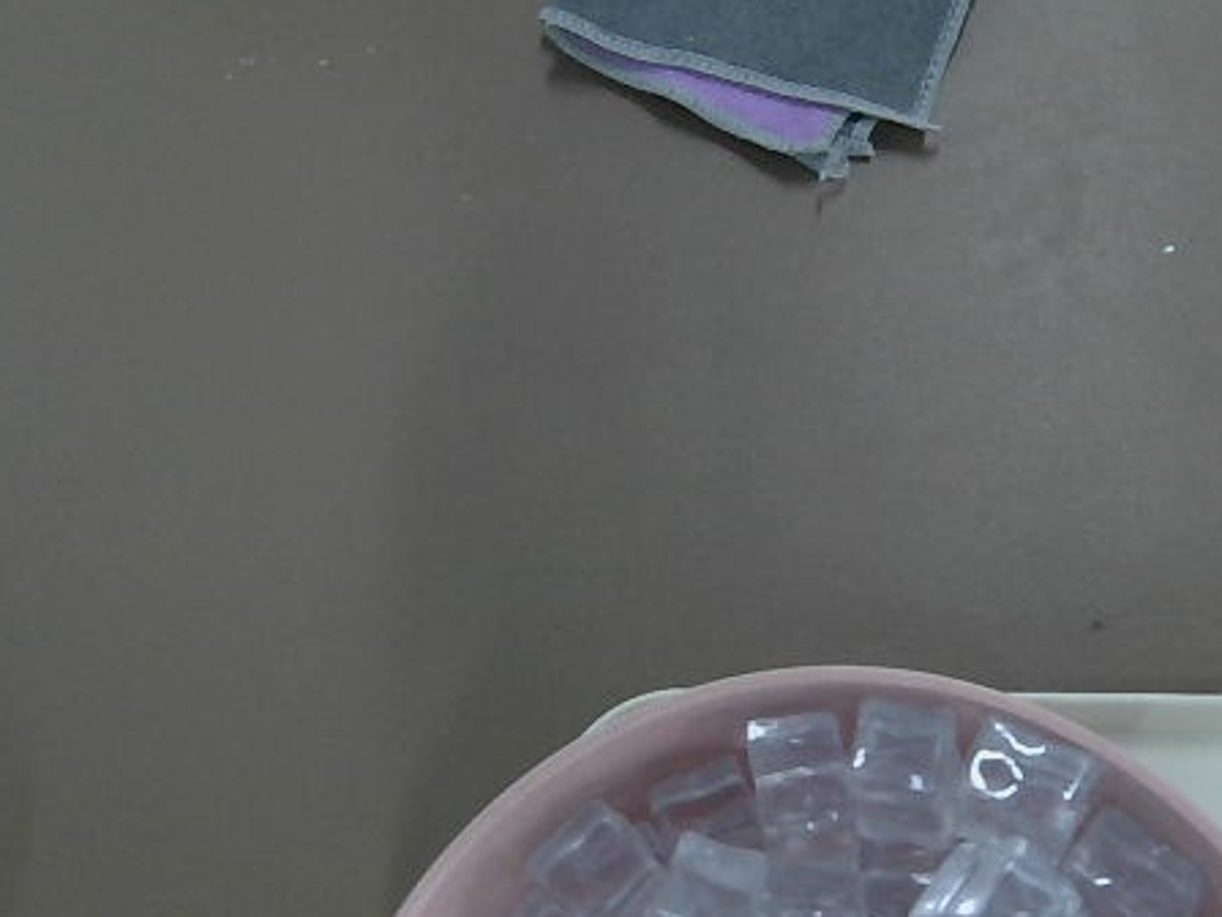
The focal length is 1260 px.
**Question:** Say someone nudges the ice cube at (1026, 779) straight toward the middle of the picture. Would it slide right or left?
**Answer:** left

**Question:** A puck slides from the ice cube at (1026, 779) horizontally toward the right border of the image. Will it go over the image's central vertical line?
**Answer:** no

